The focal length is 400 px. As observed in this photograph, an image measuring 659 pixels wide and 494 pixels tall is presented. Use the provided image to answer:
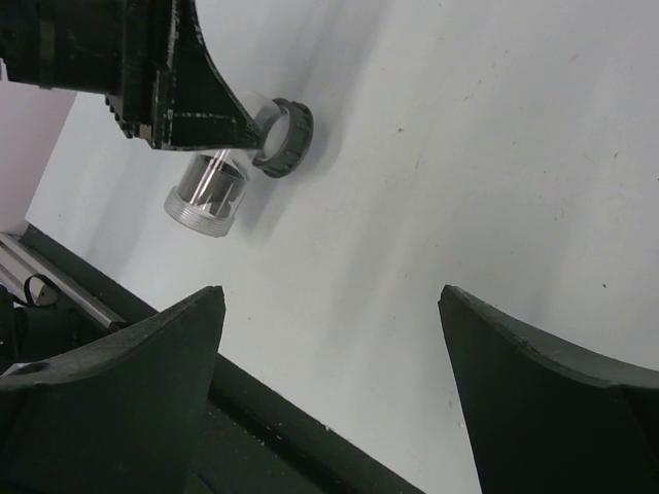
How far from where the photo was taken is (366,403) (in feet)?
0.991

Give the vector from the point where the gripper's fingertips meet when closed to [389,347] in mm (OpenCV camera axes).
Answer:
(43, 56, 153)

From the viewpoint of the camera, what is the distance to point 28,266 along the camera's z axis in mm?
593

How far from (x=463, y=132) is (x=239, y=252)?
0.762 ft

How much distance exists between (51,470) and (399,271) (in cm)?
26.7

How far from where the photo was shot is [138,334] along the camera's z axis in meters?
0.098

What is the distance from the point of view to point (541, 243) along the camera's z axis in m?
0.267

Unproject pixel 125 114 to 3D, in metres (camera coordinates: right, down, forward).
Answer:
(-0.126, -0.082, 0.241)

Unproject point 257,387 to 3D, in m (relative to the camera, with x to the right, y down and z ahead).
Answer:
(-0.067, 0.122, 0.355)

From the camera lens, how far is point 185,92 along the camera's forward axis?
0.831 ft

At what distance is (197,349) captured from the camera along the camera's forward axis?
0.402 feet

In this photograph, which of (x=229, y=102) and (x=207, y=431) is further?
(x=207, y=431)

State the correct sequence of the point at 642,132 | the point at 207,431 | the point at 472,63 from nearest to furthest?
the point at 642,132 < the point at 472,63 < the point at 207,431

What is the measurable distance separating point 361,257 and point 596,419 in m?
0.271

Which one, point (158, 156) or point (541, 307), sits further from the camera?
point (158, 156)

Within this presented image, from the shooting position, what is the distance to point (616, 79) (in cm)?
26.7

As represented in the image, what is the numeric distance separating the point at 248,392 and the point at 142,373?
29.1 cm

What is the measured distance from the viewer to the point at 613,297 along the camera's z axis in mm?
241

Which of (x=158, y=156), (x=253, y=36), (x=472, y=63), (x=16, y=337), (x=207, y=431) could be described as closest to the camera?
(x=472, y=63)

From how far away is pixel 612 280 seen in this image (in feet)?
0.798

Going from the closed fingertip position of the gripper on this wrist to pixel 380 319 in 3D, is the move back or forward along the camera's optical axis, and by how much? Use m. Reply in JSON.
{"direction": "forward", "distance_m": 0.162}

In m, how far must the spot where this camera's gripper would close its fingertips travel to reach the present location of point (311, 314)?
0.197

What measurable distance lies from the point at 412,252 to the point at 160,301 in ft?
0.942

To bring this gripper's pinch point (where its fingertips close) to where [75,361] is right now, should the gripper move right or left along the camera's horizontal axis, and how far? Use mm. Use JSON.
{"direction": "left", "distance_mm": 51}

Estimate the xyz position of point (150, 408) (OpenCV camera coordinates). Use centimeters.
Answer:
(-4.2, 3.7, 9.2)

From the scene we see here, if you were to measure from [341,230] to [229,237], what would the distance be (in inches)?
5.09

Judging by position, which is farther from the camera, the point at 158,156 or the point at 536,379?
the point at 158,156
